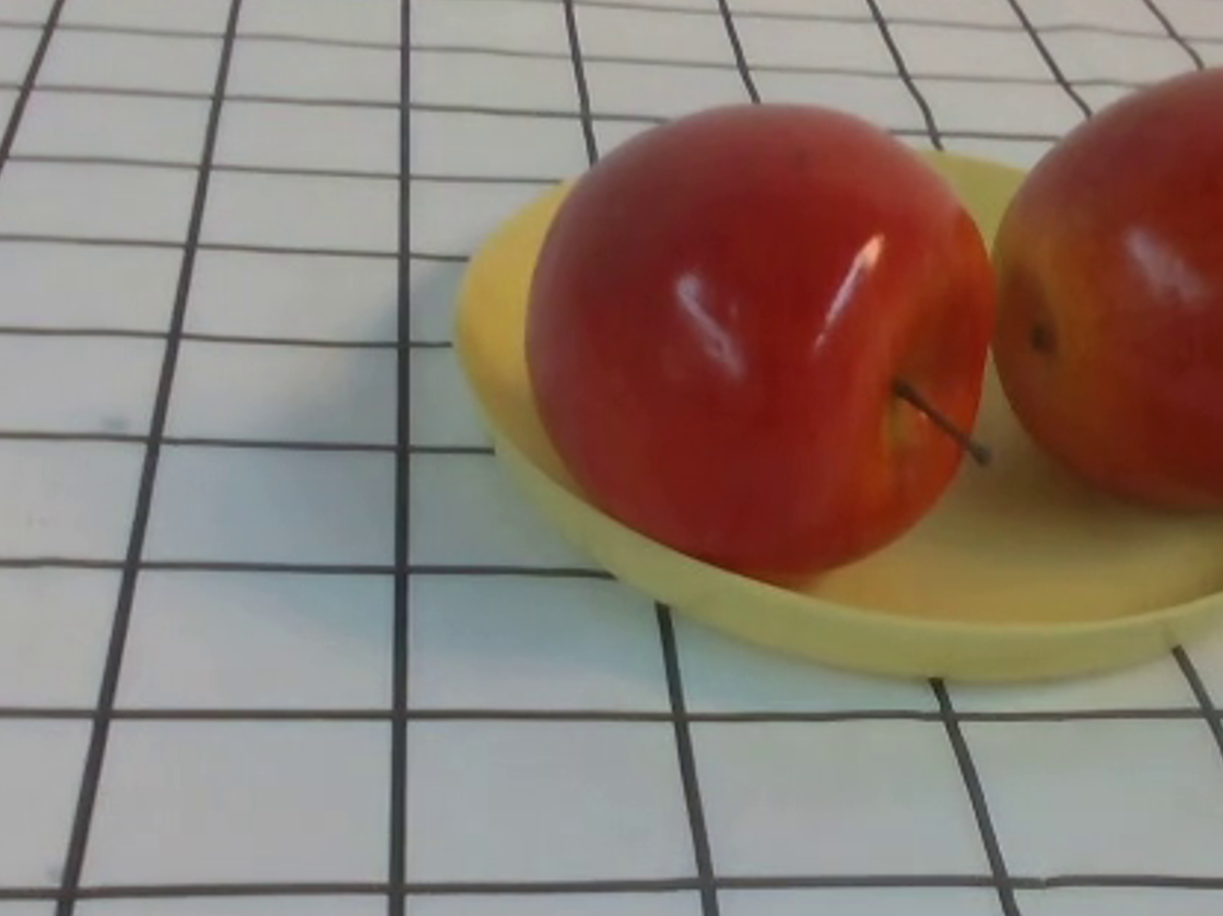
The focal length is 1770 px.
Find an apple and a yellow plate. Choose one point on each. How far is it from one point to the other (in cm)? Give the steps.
Apple: at (758, 266), depth ≈ 28.7 cm
Yellow plate: at (1027, 575), depth ≈ 34.6 cm
Gap across the image ≈ 7.1 cm
Depth gap = 34.6 − 28.7 = 5.9 cm
Straight-line distance = √(gap across the image² + depth gap²) = √(7.1² + 5.9²) = 9.2 cm
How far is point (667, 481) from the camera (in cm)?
30.4
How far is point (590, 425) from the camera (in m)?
0.307
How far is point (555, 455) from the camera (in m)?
0.348
